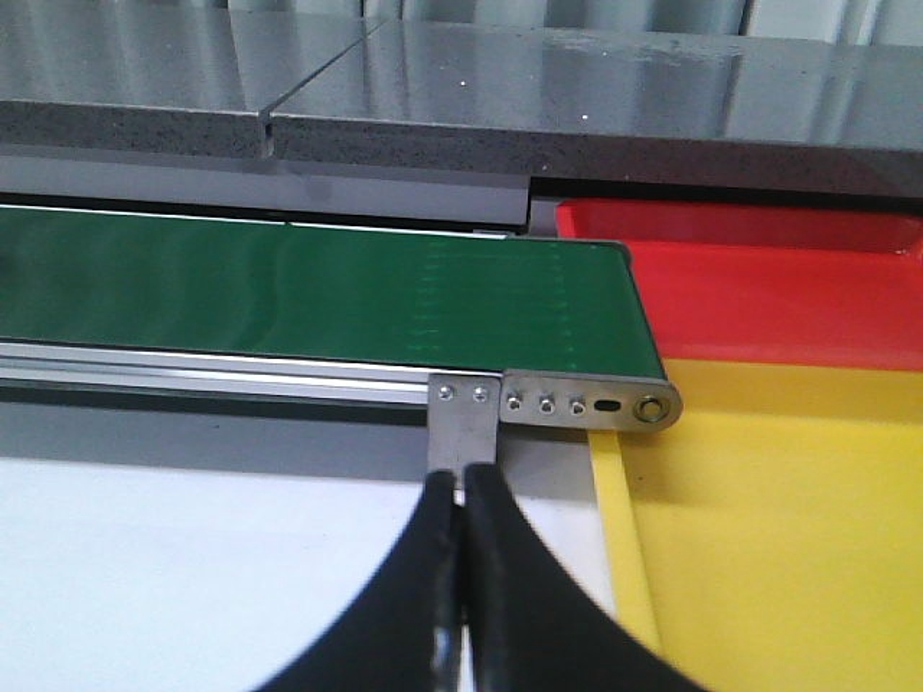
In the left-right direction, how far is the green conveyor belt @ (316, 296) from the fingers (centimetres)? Number only. Positive means left.
8
How far must the jaws travel forward to reach the level of the green conveyor belt @ (316, 296) (centimetres)? Number only.
26
